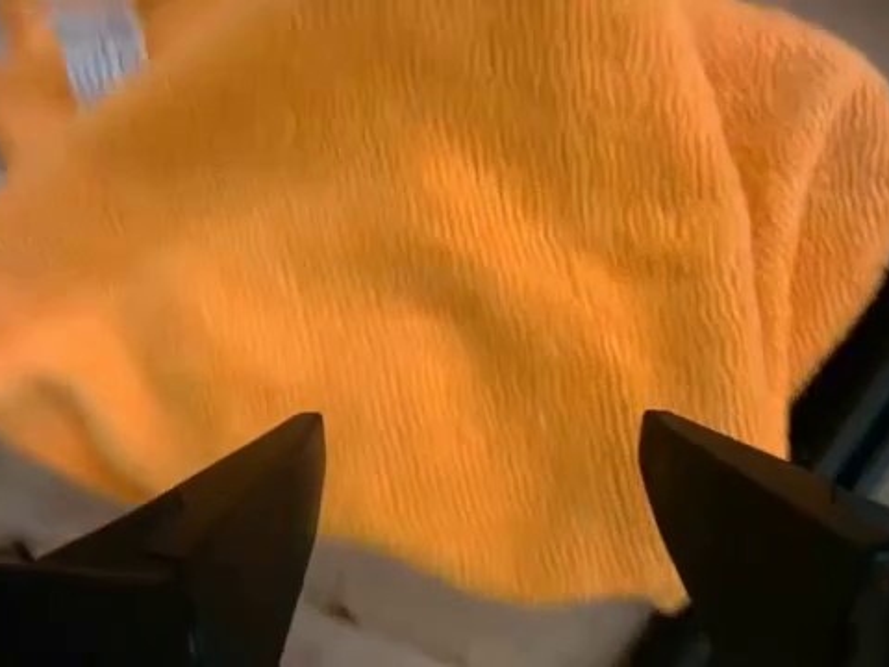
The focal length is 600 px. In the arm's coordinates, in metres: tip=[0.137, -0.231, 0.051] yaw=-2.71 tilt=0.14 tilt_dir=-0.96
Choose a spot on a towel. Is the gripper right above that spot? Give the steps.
Towel: at (486, 223)
Where the gripper would land: (480, 372)
Offset right in the picture: about 0.001 m
Offset up in the picture: about 0.037 m
Picture right, in the arm's axes = (cos(yaw), sin(yaw)) = (cos(-2.71), sin(-2.71)) = (-0.908, -0.418)
Picture up, in the arm's axes = (-sin(yaw), cos(yaw)) = (0.418, -0.908)
Move = offset right * picture right + offset up * picture up = 0.001 * (-0.908, -0.418) + 0.037 * (0.418, -0.908) = (0.015, -0.034) m
New position = tip + move = (0.137, -0.231) + (0.015, -0.034) = (0.152, -0.265) m
Distance to move = sqrt(0.015^2 + (-0.034)^2) = 0.037 m
Lined up (within 0.02 m)? 0.037 >= 0.02, so no
